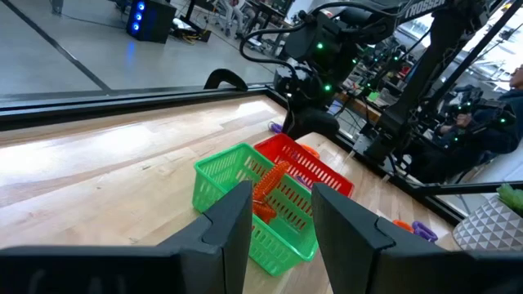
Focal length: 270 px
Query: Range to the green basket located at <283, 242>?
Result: 249 millimetres
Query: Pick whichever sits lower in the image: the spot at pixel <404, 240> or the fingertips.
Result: The spot at pixel <404, 240>
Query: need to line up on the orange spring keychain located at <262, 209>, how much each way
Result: 12 millimetres left; 123 millimetres down
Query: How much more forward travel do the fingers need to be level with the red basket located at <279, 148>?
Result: 339 millimetres
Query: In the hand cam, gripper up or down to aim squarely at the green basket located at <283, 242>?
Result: Down
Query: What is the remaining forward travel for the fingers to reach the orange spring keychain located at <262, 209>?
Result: 182 millimetres
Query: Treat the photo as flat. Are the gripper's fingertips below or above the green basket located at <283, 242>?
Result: Above
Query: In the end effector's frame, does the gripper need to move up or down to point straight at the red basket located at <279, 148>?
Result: Down
